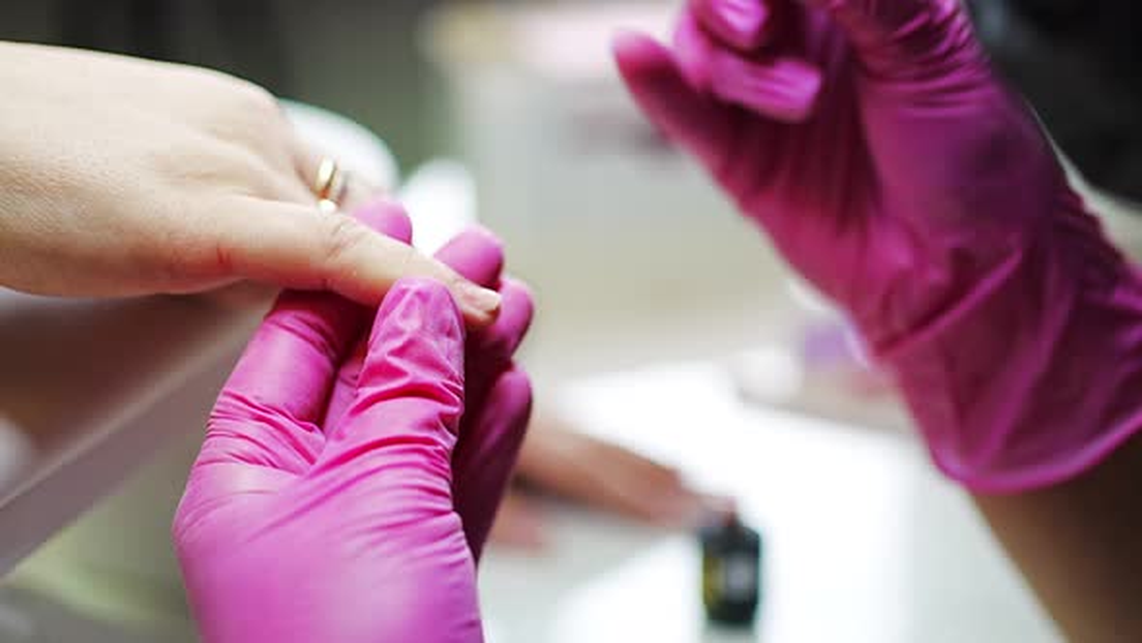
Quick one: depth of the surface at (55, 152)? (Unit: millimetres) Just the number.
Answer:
633
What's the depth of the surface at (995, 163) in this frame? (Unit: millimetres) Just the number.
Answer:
745
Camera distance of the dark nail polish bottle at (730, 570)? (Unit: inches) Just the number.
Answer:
33.2
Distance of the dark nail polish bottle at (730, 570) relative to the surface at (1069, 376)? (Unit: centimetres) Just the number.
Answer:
18.8
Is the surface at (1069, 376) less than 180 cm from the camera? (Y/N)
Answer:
Y.
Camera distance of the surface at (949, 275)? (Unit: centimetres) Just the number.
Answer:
75.3
